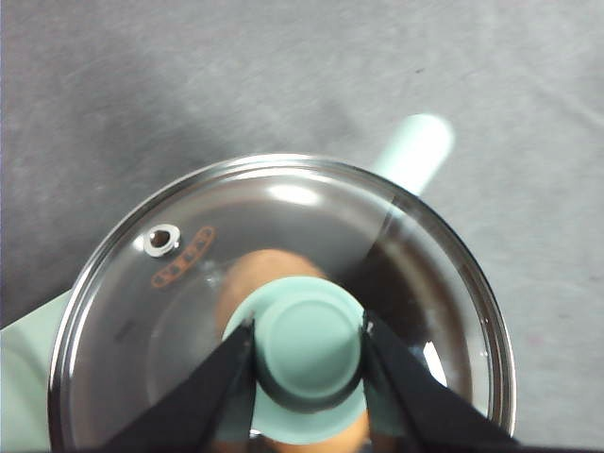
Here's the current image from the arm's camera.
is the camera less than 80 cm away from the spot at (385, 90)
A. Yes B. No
A.
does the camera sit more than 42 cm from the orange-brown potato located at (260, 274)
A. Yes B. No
B.
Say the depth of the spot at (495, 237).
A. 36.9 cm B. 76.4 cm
A.
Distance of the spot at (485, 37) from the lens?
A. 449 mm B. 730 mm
A.
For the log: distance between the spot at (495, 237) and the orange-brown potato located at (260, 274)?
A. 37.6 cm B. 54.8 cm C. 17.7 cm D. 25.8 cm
D.
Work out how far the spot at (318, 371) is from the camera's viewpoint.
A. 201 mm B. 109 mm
B.
